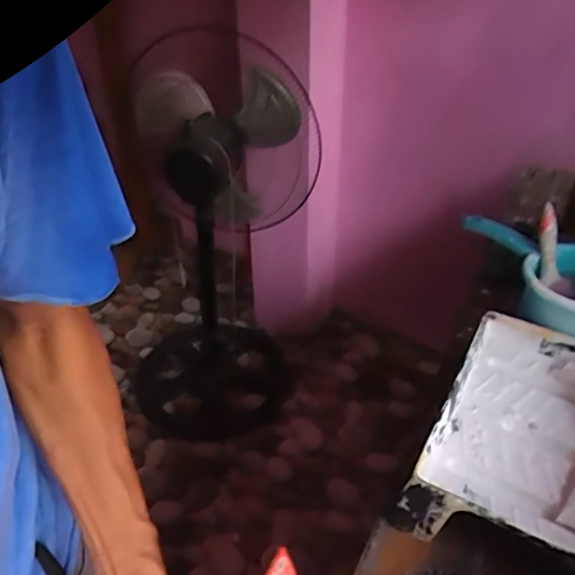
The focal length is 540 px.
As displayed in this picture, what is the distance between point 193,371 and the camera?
176.7cm

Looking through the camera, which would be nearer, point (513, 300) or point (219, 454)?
point (513, 300)

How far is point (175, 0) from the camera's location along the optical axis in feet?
4.326

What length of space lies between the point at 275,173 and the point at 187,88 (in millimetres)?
281

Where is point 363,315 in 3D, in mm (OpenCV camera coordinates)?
(264, 97, 1882)

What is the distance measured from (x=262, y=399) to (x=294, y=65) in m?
0.963

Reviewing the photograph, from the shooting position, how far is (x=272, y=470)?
1.494 meters

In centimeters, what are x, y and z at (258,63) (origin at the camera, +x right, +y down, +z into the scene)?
(-6.5, -50.5, 122.9)

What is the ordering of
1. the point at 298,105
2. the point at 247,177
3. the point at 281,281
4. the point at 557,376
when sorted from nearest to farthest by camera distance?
1. the point at 557,376
2. the point at 298,105
3. the point at 247,177
4. the point at 281,281

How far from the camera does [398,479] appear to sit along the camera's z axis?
142.2cm

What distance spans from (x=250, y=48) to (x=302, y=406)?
1025 millimetres

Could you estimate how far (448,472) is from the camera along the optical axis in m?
0.561

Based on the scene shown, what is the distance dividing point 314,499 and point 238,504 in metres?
0.198

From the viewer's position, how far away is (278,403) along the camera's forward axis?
1.747 metres

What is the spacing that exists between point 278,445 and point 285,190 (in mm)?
719

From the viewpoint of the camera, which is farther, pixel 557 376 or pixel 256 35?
pixel 256 35

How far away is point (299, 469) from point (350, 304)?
0.639 metres

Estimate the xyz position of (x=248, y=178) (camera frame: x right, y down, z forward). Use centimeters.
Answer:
(-10.4, -29.3, 146.7)

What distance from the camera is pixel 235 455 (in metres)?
1.516

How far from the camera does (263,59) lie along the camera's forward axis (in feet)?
4.023

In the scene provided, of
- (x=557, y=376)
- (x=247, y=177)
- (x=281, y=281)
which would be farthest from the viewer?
(x=281, y=281)

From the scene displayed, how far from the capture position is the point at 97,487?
0.374m

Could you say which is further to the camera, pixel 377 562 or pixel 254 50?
pixel 254 50
